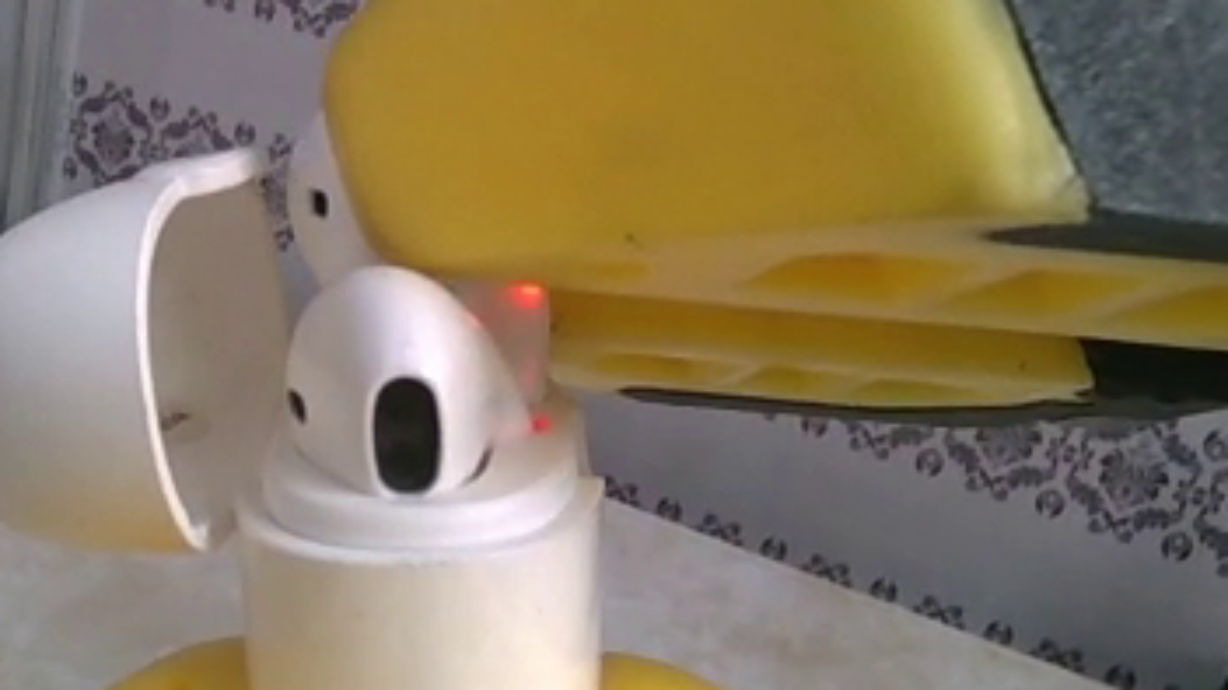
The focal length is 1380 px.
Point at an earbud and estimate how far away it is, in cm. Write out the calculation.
Location: (404, 397)
Endpoints: (314, 301), (471, 480)
Span in pixels = √((471 - 314)² + (480 - 301)²) = 238 px
Actual span ≈ 1.3 cm
Distance = focal length × actual span / span in pixels = 1380 × 1.3 / 238 = 7.5 cm
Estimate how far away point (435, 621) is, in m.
0.071
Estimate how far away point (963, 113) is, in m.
0.062
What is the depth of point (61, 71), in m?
0.853
